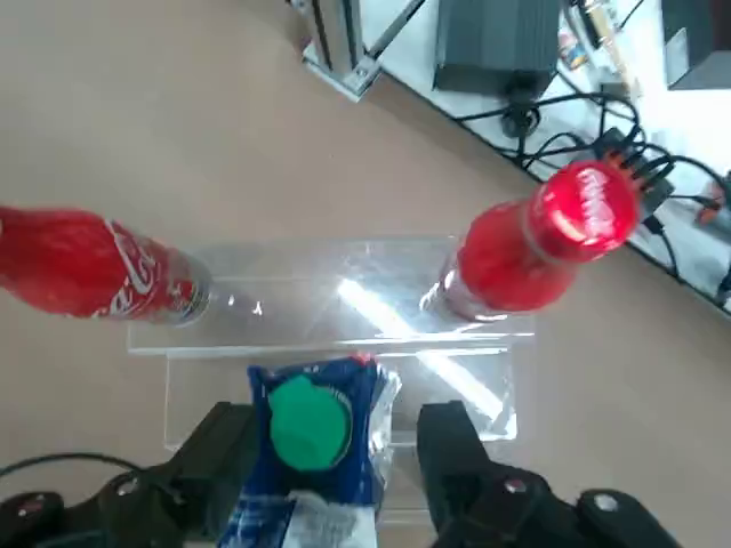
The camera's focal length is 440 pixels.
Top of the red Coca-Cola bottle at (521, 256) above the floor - 33.3 centimetres
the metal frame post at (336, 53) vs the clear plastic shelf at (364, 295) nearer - the clear plastic shelf
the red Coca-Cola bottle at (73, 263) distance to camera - 18.5 centimetres
